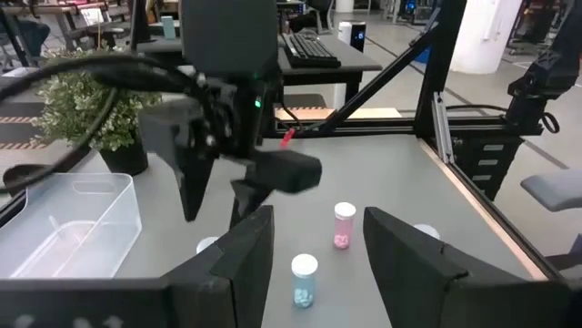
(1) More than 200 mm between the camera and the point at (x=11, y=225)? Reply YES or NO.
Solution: YES
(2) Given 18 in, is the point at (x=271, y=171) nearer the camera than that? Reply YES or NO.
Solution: YES
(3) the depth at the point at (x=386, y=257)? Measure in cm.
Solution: 8.6 cm
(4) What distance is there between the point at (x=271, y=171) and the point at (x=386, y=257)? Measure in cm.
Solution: 14.8 cm
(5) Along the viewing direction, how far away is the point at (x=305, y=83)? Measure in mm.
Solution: 941 mm
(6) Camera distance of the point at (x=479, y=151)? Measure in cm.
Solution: 67.9 cm
